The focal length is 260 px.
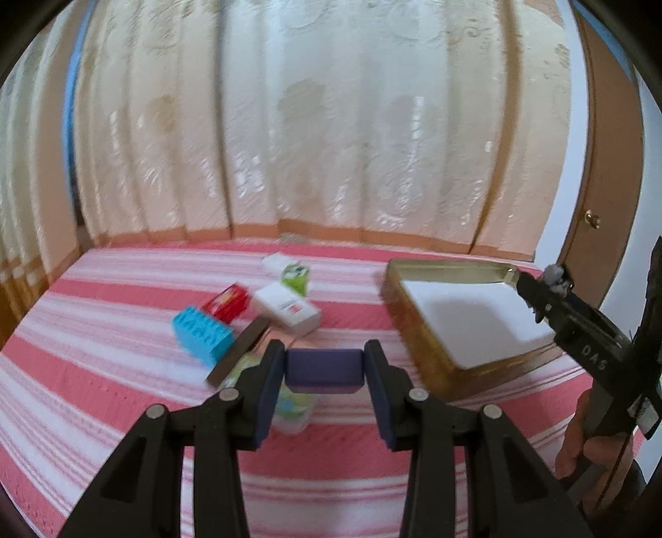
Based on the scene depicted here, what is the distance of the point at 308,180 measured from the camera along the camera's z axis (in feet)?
1.358

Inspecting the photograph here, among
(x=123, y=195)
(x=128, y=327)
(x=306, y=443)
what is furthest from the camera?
(x=123, y=195)

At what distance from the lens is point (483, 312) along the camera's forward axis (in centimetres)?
32.7

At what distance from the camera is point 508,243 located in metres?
0.496

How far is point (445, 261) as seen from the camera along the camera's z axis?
1.192 ft

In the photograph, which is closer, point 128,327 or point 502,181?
point 128,327

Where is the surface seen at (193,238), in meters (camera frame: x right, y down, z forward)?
(-0.254, -0.087, 0.444)

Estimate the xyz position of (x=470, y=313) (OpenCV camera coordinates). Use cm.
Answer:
(21.4, 4.5, 32.4)

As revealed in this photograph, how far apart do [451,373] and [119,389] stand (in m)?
0.314

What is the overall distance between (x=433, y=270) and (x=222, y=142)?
0.392 metres

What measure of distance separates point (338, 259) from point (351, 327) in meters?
0.168

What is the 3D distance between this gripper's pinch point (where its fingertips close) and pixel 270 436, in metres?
0.108

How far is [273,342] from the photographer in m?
0.114

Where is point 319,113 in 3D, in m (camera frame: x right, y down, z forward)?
(-0.007, -0.268, 0.337)

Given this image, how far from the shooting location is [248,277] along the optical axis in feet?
1.206

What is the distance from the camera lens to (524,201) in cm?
42.0

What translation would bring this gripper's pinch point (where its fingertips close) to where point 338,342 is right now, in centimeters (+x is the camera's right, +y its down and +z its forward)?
(1.6, 3.1, 14.3)

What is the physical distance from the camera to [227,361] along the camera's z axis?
0.207m

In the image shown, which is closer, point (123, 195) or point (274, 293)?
point (274, 293)

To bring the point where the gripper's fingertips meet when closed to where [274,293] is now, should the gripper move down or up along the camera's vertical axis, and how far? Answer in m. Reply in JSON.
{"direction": "up", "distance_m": 0.022}

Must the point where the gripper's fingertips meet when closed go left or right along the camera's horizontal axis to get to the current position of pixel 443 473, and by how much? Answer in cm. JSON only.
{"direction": "right", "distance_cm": 2.9}

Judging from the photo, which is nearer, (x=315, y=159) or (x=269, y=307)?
(x=269, y=307)

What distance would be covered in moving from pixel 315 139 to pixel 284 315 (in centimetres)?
28.9

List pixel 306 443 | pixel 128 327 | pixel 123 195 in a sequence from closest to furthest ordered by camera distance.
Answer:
pixel 306 443 < pixel 128 327 < pixel 123 195

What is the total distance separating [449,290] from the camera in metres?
0.366

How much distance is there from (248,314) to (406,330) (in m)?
0.186

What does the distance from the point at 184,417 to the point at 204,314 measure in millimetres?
181
